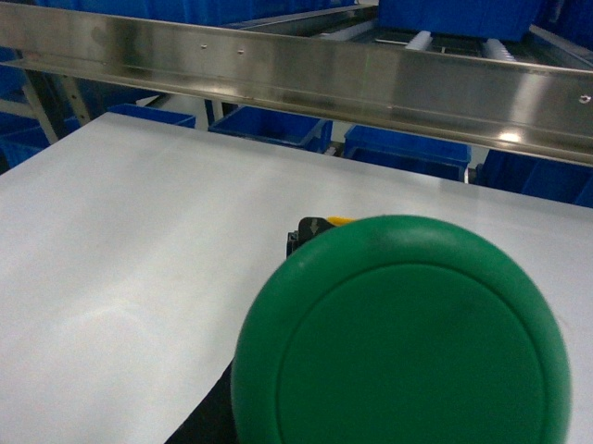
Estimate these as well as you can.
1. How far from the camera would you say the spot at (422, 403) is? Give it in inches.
2.6 inches
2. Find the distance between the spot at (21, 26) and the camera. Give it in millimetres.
601 millimetres
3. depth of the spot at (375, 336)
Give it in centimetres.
6.7 centimetres
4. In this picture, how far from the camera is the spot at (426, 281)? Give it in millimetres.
65 millimetres
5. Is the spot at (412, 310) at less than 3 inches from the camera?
yes
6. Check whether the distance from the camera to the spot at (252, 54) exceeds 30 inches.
no
